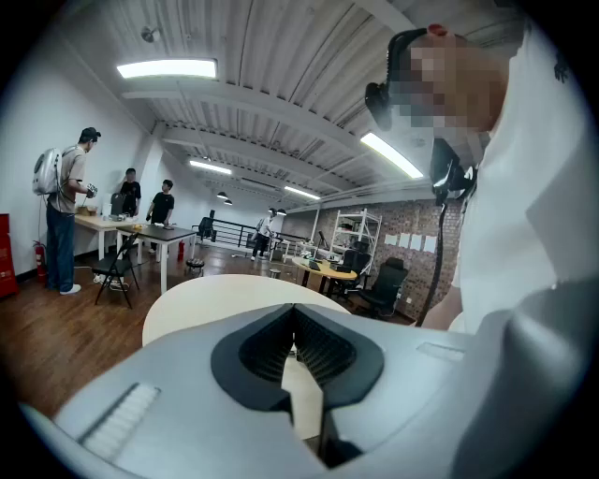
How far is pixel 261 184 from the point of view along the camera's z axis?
3.267 meters

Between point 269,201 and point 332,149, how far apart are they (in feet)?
7.075

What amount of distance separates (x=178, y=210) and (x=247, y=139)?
8.423 feet

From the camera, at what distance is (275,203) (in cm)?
362.2

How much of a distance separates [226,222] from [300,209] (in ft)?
6.165

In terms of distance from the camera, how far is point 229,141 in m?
1.939

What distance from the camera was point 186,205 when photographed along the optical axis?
130.06 inches

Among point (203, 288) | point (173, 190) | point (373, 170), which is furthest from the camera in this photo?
point (173, 190)

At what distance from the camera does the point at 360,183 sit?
2.737 m

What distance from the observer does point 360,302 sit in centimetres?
177.4

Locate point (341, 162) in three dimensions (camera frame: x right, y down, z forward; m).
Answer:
(0.751, -1.289, 2.166)

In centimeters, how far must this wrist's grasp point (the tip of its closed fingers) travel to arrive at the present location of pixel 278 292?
64.5

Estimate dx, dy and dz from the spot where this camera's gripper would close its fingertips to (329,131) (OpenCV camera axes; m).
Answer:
(0.351, -1.211, 1.186)

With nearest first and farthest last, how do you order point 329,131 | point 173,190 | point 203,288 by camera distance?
1. point 203,288
2. point 329,131
3. point 173,190

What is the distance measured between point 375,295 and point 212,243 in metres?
3.653

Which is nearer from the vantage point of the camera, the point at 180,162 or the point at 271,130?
the point at 271,130

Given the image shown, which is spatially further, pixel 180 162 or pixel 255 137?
pixel 180 162

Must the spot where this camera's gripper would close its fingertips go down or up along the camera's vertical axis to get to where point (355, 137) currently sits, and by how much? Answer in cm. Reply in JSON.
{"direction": "up", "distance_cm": 126.5}

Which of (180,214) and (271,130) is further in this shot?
(180,214)

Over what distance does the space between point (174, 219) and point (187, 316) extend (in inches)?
147.99

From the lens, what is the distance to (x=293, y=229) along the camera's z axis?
364.9 cm

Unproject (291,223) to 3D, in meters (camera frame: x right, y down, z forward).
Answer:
(-0.133, -0.409, 3.707)

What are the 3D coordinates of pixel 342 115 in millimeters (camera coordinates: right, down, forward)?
(482, -1307, 1186)

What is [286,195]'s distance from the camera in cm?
325.4

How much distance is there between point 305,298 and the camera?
689 mm

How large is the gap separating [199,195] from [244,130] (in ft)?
8.076

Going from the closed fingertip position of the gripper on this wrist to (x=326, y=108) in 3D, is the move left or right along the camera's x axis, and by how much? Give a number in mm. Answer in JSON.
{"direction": "right", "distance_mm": 298}
